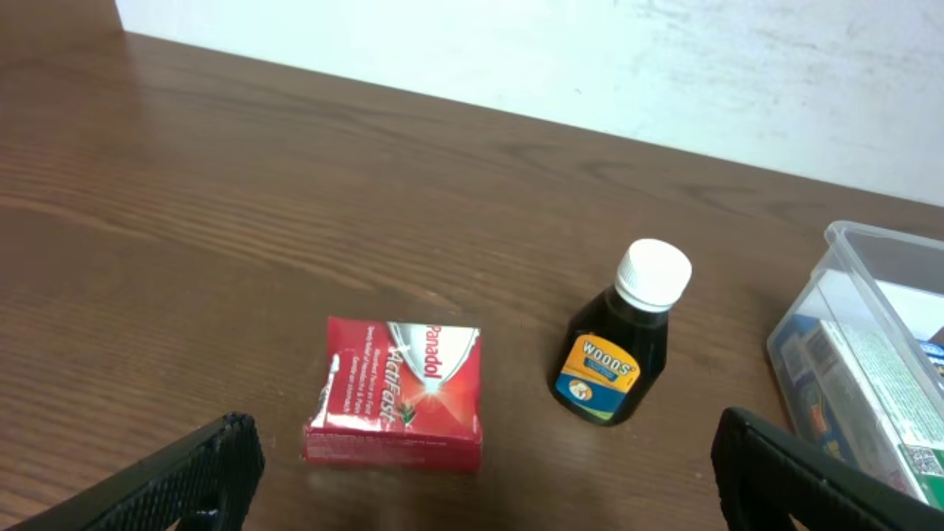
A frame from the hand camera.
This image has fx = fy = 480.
Say how far the tool tip is from the white cap @ (654, 273). Use cm.
14.7 centimeters
Estimate the left/right move needed to align the gripper with the small dark brown bottle @ (608, 369). Use cm.
Right: 6.9 centimeters
Ignoring left-right and up-down, how far ahead of the fingers along the approach axis is the red box @ (398, 403), in cm?
11.0 centimeters
What distance lies between the container @ (853, 351) and the tips of the gripper, in cm?
27.6 centimeters
Align with the red box @ (398, 403): left or right?
Left
Would moving the gripper 20 centimeters in its pointing direction leave it still before the small dark brown bottle @ (608, 369)?
No
